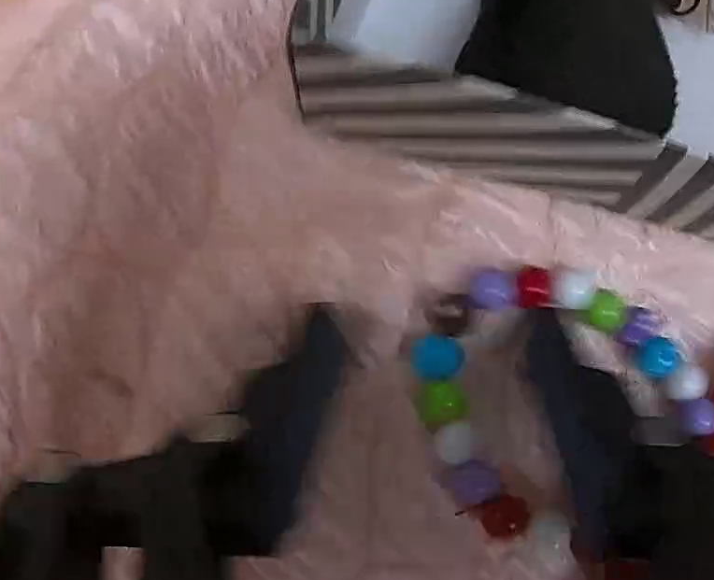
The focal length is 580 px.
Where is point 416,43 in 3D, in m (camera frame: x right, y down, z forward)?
(0.015, -0.066, 0.143)

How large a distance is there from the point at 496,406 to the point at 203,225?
7.6 cm

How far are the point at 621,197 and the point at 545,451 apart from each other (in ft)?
0.192

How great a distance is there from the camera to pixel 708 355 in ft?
0.386

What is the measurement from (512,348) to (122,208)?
91 mm

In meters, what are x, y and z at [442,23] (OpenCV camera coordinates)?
(0.023, -0.073, 0.145)

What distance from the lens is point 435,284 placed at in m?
0.124

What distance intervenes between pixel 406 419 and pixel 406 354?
1.4 centimetres

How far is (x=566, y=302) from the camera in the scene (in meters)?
0.119

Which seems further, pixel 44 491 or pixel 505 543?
pixel 505 543

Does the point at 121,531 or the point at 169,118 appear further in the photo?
the point at 169,118

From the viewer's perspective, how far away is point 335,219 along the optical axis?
129 millimetres

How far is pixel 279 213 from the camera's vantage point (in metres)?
0.130

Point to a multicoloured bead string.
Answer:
(473, 389)

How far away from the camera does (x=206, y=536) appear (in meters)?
0.069

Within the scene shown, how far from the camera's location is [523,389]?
117 mm

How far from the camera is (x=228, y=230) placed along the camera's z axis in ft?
0.423

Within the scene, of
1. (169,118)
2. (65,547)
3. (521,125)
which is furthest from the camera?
(169,118)
